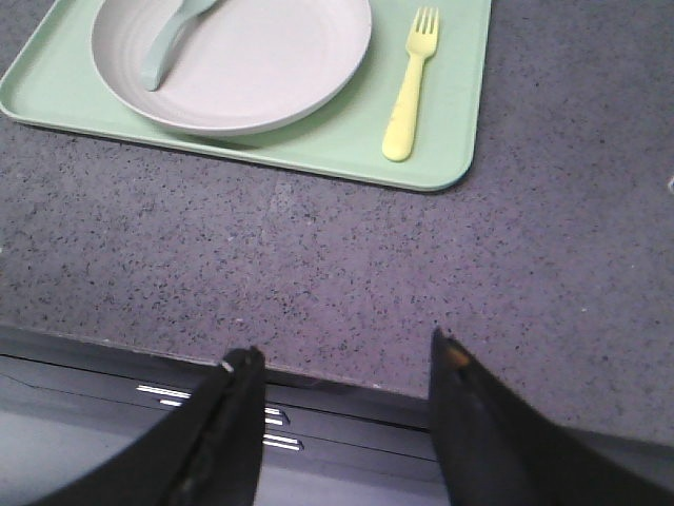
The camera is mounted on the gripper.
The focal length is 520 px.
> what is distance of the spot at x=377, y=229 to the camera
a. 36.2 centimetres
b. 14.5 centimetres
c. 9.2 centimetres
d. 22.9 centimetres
a
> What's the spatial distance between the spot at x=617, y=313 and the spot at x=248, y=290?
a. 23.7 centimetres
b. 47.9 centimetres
a
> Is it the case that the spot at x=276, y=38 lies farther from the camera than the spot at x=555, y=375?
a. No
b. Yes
b
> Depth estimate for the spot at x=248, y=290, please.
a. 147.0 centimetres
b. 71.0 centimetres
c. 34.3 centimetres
c
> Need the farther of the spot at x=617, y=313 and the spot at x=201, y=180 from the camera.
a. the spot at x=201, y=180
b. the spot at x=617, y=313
a
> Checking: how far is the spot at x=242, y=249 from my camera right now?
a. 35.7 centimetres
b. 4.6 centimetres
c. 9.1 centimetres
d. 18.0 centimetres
a
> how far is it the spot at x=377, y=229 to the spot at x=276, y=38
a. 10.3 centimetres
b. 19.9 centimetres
b
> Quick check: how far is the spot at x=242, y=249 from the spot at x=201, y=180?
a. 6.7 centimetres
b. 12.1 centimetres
a
